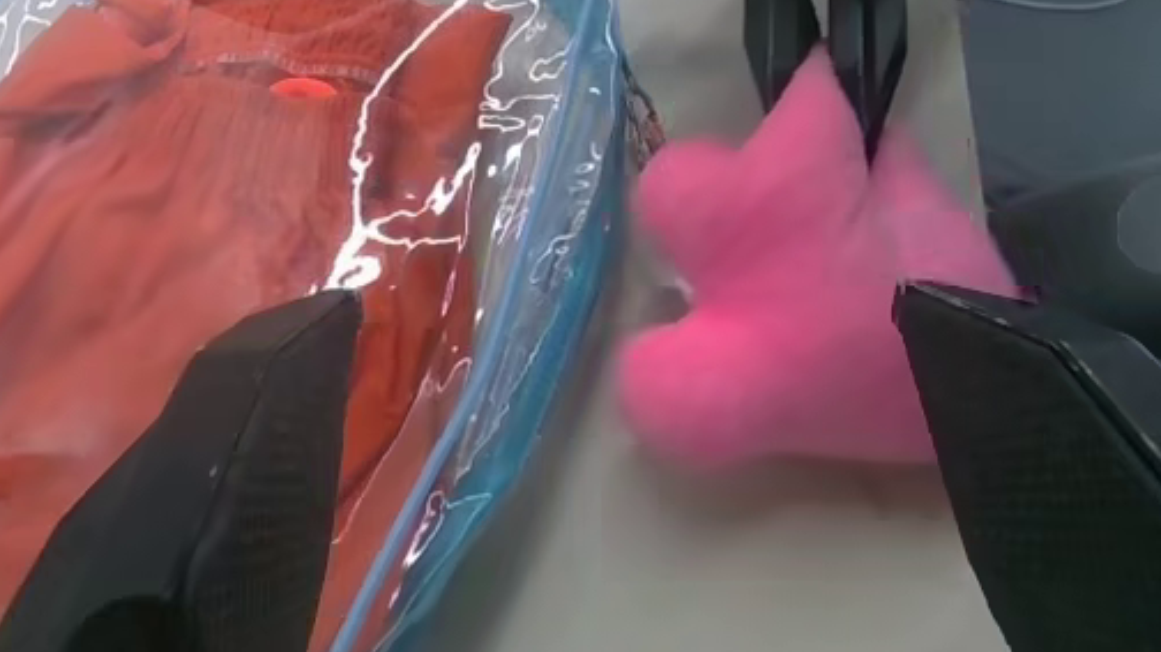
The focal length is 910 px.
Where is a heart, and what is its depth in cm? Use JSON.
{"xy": [805, 275], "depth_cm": 19.2}
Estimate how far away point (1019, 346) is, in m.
0.08
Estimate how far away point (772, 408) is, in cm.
19.0
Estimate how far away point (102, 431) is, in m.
0.20
